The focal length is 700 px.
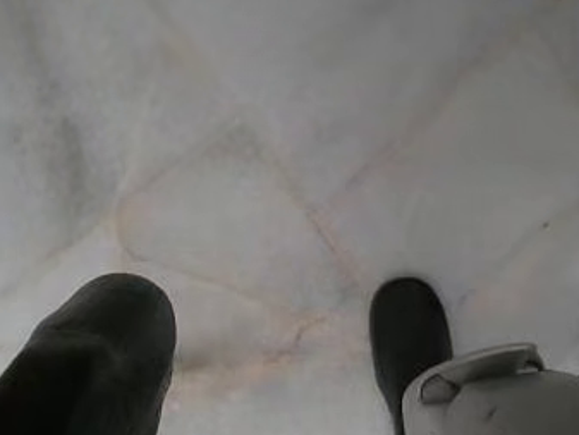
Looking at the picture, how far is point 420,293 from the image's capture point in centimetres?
58.8

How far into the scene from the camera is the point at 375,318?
594mm

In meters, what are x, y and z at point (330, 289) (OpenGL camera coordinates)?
(0.036, -0.063, -0.600)

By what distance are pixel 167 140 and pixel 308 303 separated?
7.30 inches

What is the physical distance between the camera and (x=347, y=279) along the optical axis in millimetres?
599

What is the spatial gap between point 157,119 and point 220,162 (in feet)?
0.216

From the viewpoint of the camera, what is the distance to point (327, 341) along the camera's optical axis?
0.598 meters

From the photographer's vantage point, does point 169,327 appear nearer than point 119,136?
Yes

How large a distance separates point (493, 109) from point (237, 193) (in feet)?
0.761

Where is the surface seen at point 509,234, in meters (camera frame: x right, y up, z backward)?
(0.190, -0.015, -0.590)

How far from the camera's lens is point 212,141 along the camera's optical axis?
2.015 feet

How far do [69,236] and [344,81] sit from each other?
0.895 feet

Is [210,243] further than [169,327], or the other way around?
[210,243]

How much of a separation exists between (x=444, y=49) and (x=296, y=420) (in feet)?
1.132

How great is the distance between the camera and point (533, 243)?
588 millimetres

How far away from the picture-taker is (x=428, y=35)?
0.602 meters

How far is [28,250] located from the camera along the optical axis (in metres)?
0.627

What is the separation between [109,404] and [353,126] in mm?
543

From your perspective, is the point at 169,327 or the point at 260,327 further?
the point at 260,327

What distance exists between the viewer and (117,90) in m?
0.623

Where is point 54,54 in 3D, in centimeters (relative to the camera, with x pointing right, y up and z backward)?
(-20.0, 13.8, -63.0)
